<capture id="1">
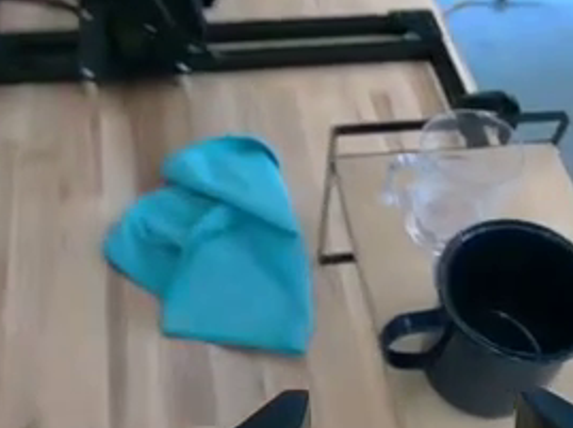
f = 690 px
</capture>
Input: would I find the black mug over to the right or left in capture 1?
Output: right
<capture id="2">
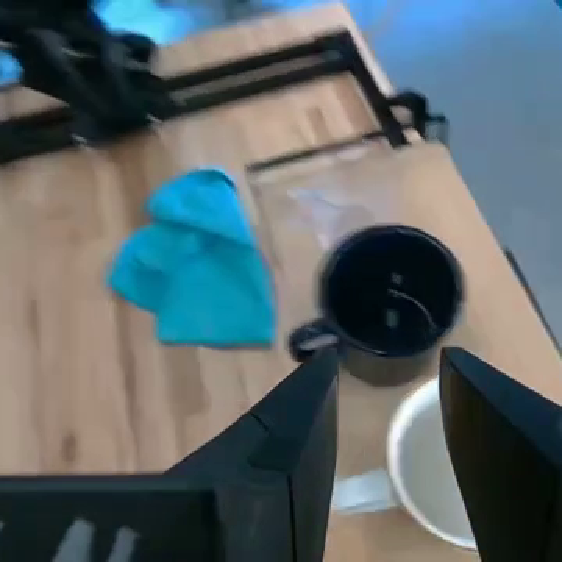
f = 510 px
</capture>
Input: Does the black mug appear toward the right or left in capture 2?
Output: right
